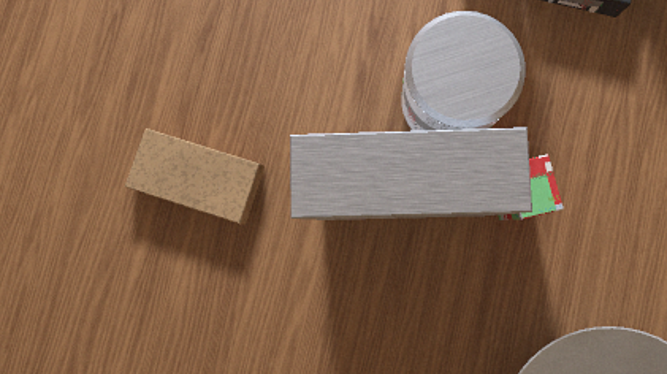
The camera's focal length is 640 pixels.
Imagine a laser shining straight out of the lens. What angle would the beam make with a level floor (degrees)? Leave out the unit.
84
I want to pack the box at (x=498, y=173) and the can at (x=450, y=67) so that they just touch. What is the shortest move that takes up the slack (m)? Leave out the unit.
0.01
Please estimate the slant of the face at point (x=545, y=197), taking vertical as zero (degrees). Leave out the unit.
90
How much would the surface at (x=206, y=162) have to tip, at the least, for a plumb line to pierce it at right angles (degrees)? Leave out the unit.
0
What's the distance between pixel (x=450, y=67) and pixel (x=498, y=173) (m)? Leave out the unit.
0.09
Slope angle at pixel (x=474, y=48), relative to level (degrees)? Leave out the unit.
0
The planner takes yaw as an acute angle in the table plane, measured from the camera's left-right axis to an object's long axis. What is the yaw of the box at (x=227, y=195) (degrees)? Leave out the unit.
18
